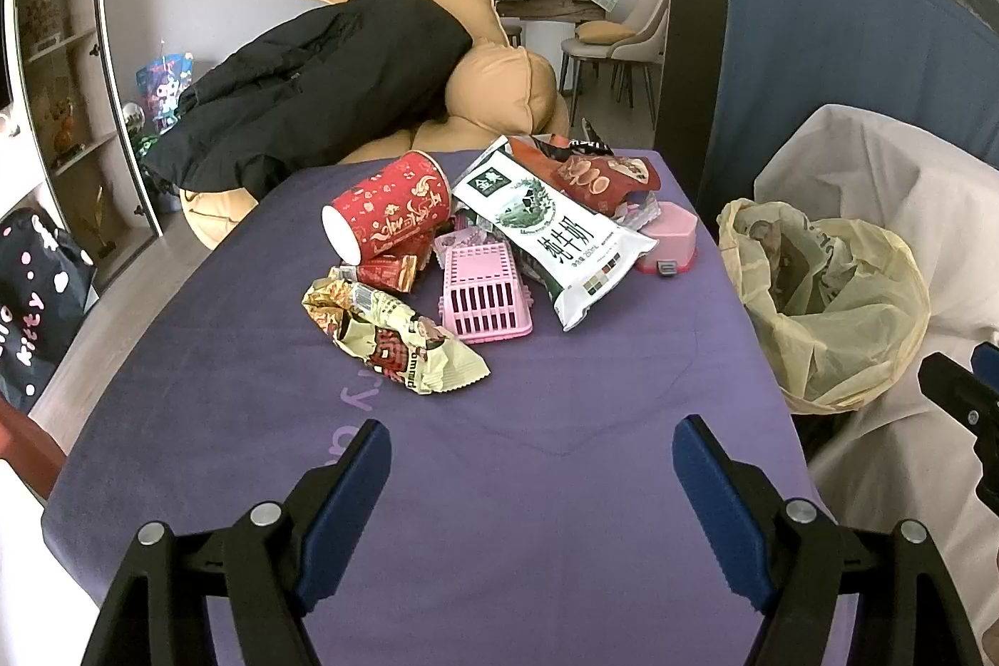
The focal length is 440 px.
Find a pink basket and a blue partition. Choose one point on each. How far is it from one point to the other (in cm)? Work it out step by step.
Pink basket: at (484, 288), depth ≈ 27.4 cm
Blue partition: at (855, 51), depth ≈ 41.3 cm
Offset in the image plane ≈ 62.0 cm
Depth offset = 41.3 − 27.4 = 13.9 cm
Total distance = √(offset in the image plane² + depth offset²) = √(62.0² + 13.9²) = 63.5 cm
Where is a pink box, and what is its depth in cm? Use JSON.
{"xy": [670, 238], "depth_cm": 32.2}
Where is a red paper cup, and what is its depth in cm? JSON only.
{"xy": [388, 214], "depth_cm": 29.8}
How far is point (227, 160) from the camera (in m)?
0.536
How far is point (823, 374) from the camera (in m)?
0.297
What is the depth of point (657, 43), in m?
1.947
